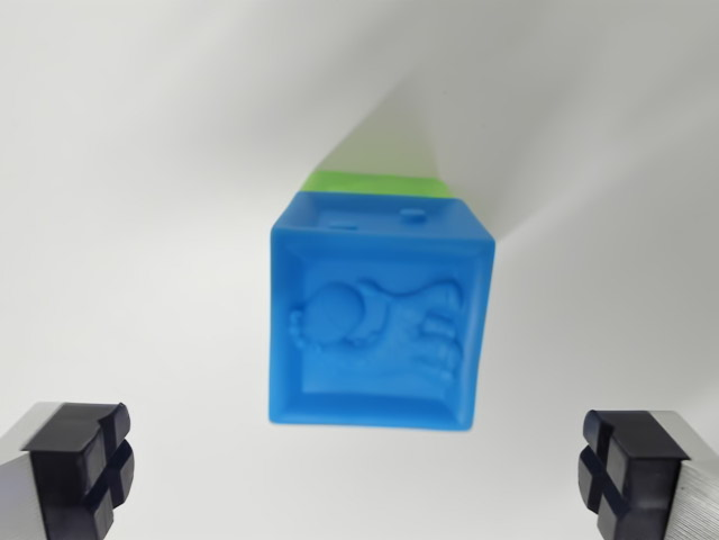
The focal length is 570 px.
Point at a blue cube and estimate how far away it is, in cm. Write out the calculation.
Position in the image: (380, 276)
Endpoints: (272, 306), (484, 315)
Apparent size = √((484 − 272)² + (315 − 306)²) = 212 px
Real size ≈ 5.3 cm
Depth = focal length × real size ÷ apparent size = 570 × 5.3 ÷ 212 = 14.2 cm
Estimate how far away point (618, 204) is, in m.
0.238
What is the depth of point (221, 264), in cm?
24.9
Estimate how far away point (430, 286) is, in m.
0.142
